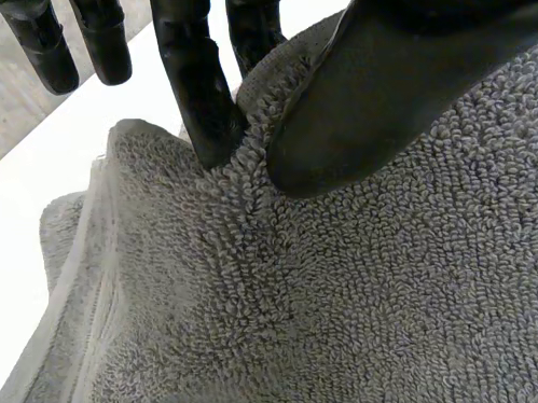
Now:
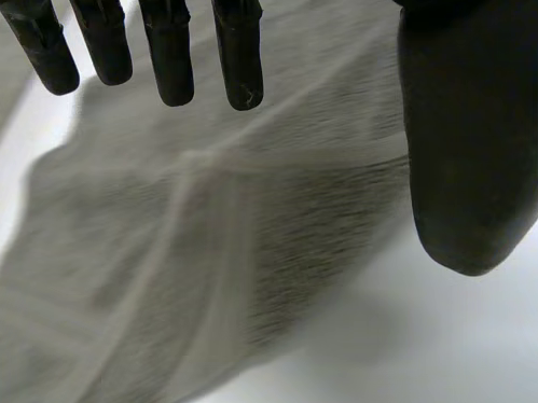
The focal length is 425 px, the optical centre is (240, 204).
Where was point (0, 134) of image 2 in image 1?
[70, 93]
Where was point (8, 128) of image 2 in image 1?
[78, 92]
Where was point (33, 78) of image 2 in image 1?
hidden
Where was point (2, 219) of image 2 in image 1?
[41, 177]
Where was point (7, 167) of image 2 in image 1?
[63, 129]
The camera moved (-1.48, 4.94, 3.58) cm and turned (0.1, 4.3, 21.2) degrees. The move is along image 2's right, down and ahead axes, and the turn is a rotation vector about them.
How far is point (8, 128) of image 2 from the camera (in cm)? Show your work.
Match in image 1: (78, 92)
Lens distortion: small
With the camera's turn undone = (78, 92) rotated by (-0.1, -4.3, -21.2) degrees = (10, 163)
Shift in y = 163 - 128 = 35 px
Pixels from centre = 163 - 204 = -41 px
Depth = (focal length * move down - pixels from centre * move ahead) / shift = (425 * 4.94 - (-41) * 3.58) / 35 = (2099.5 - (-146.78)) / 35 = 2246.28 / 35 = 64.2 cm
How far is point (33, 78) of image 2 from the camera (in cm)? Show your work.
Match in image 1: hidden, so can't triangulate
Depth: about 68.9 cm
